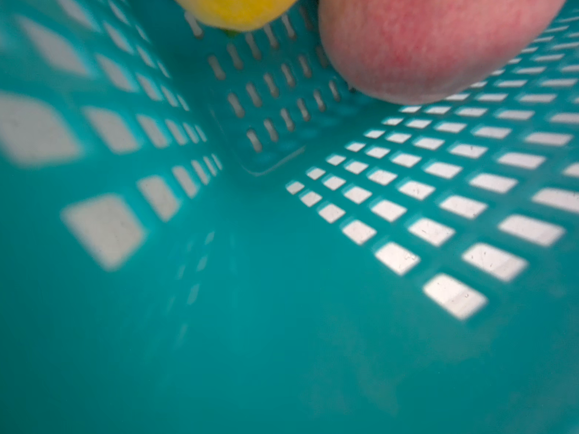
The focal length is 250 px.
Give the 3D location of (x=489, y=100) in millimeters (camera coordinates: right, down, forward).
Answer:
(73, -40, 93)

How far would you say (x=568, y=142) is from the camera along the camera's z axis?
0.215 ft

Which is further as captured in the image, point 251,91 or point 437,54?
point 251,91

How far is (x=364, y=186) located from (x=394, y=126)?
0.039 metres

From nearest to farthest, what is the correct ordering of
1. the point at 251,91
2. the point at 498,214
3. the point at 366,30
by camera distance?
the point at 498,214, the point at 366,30, the point at 251,91

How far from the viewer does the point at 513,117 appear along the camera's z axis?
8.2 centimetres

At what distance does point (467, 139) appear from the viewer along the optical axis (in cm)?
8.2

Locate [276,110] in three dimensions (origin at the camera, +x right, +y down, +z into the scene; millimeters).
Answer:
(-6, -44, 110)

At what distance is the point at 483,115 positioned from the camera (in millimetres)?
88

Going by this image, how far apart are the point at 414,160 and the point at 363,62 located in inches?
1.44

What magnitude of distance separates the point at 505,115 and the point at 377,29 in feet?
0.163

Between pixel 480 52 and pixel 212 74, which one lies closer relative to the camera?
pixel 480 52

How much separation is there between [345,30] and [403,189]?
0.181 feet

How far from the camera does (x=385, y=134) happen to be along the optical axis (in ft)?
0.333

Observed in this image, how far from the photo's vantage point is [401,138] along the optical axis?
0.316 feet

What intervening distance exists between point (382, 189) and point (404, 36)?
4.3 centimetres

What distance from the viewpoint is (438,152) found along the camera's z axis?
82mm

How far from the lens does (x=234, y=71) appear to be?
100mm

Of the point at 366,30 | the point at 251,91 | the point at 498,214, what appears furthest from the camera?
the point at 251,91

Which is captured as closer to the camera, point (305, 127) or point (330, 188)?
point (330, 188)

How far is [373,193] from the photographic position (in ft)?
0.257

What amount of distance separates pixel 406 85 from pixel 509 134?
3.4cm

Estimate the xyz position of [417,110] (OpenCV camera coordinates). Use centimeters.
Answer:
(5.5, -4.3, 10.8)
